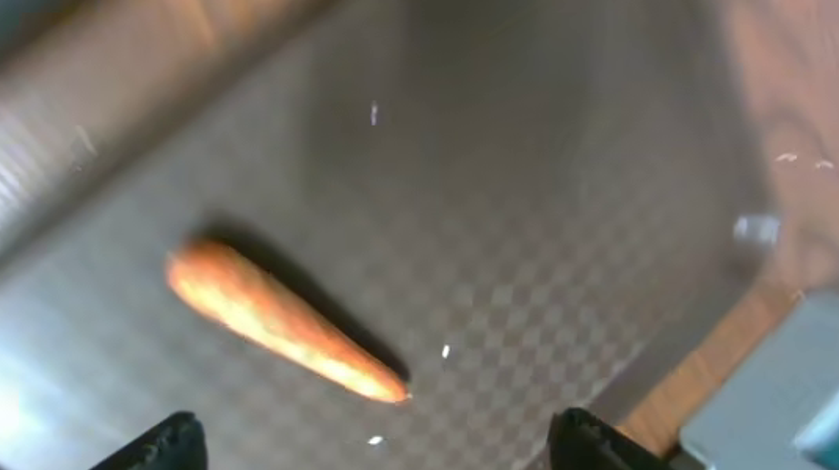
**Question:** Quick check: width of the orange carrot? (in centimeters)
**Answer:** 2.5 centimeters

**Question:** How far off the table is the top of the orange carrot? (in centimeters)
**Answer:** 2.2 centimeters

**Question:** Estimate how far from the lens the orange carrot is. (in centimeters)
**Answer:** 20.1 centimeters

